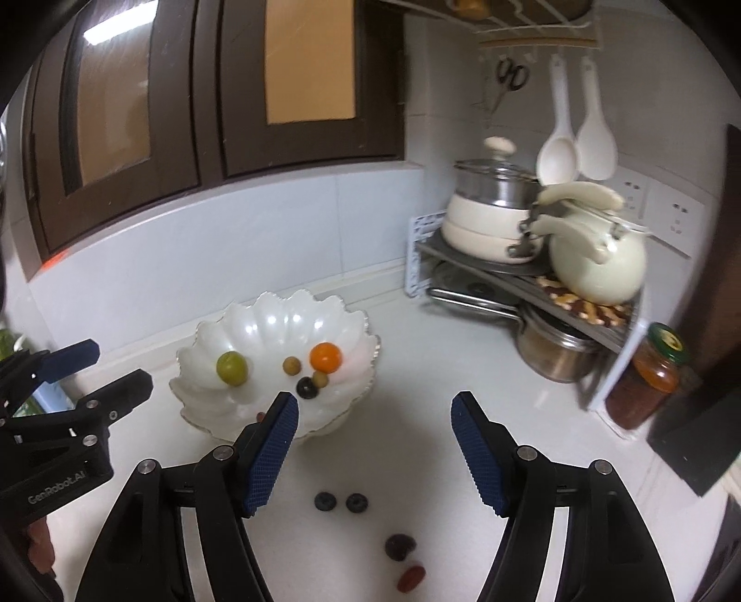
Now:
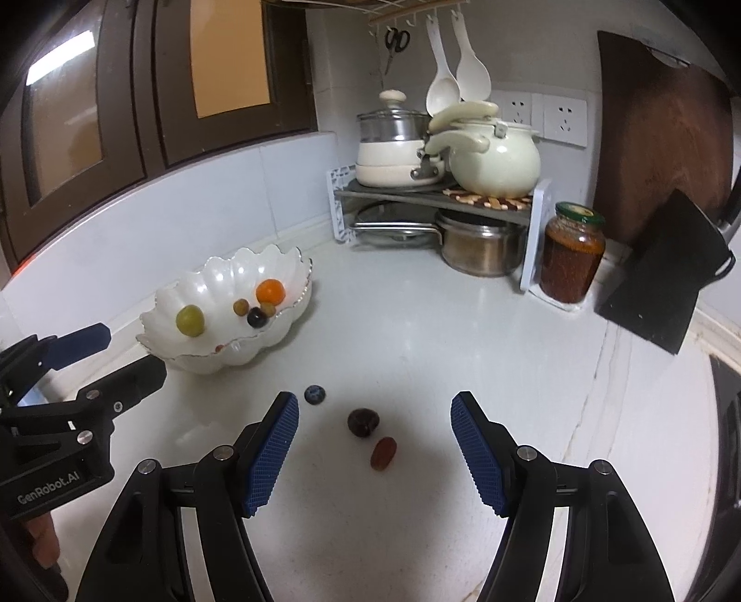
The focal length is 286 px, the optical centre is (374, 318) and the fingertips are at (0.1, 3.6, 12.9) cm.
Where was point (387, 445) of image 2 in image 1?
[417, 573]
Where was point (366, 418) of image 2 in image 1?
[403, 546]
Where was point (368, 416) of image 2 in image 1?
[406, 544]
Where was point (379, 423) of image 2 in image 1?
[414, 548]
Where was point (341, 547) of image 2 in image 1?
out of view
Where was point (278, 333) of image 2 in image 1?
[328, 418]
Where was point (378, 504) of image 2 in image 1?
out of view
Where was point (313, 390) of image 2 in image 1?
[356, 500]
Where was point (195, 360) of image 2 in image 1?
[232, 425]
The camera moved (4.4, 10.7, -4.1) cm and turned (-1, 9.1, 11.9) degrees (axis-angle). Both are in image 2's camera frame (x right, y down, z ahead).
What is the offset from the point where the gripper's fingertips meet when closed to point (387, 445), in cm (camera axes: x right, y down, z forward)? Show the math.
Same point in image 1: (417, 573)
Lens distortion: too large to triangulate
Depth by eye ≈ 22.8 cm
Right of the camera ≈ 1.1 cm
Down from the camera ≈ 10.9 cm
From the fingertips = (right, down, depth) - fingertips = (1.1, 10.9, 22.8) - (0.1, 3.6, 12.9) = (1.0, 7.3, 9.9) cm
Between the fingers? no
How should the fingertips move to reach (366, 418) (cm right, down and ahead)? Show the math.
Same point in image 1: (403, 546)
Lens distortion: too large to triangulate
Depth by eye ≈ 24.5 cm
Right of the camera ≈ -0.8 cm
Down from the camera ≈ 9.0 cm
From the fingertips = (right, down, depth) - fingertips = (-0.8, 9.0, 24.5) - (0.1, 3.6, 12.9) = (-0.9, 5.4, 11.6) cm
Between the fingers? no
